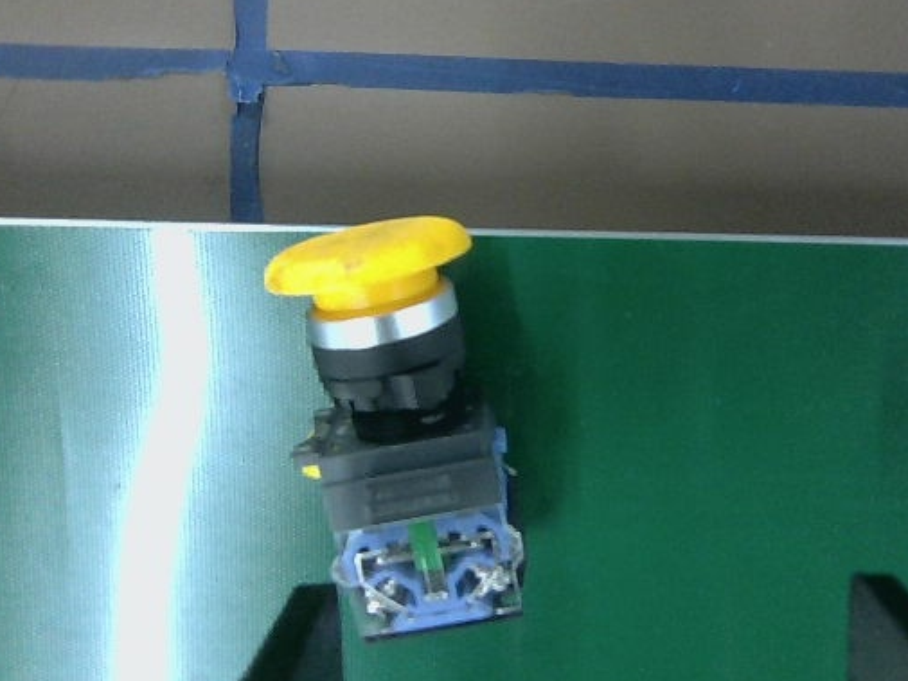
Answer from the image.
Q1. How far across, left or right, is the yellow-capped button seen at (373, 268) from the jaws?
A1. left 1.6 inches

